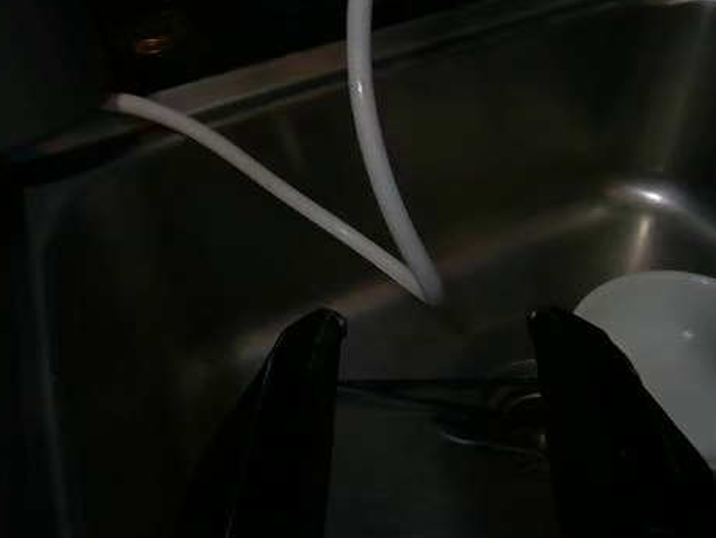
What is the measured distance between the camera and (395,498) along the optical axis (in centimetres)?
41.0

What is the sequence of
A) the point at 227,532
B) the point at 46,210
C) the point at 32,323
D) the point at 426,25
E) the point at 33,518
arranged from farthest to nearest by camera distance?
the point at 426,25
the point at 46,210
the point at 32,323
the point at 33,518
the point at 227,532

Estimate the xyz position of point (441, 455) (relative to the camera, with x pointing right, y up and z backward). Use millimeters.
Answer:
(56, -125, -429)

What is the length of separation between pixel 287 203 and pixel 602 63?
0.260 metres

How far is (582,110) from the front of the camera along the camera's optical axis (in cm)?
48.2

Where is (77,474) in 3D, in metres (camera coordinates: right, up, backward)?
(-0.101, -0.074, -0.236)

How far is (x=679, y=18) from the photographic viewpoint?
17.83 inches

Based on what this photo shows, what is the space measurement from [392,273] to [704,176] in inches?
11.85

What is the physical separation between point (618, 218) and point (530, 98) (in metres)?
0.147

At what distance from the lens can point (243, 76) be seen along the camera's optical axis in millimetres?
385

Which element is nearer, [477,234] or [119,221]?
[119,221]

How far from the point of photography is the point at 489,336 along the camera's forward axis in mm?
491

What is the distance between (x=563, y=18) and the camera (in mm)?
432

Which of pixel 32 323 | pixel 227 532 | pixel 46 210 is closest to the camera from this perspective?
pixel 227 532

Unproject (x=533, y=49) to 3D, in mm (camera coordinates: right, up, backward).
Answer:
(122, 153, -435)

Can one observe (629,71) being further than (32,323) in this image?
Yes

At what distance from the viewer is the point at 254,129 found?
1.273ft

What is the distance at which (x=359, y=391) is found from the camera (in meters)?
0.464

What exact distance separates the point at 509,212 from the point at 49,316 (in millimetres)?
358

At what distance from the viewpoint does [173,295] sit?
0.410 metres

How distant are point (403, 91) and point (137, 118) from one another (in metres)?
0.165

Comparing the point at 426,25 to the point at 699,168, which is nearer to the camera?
the point at 426,25

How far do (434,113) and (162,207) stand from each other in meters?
0.189
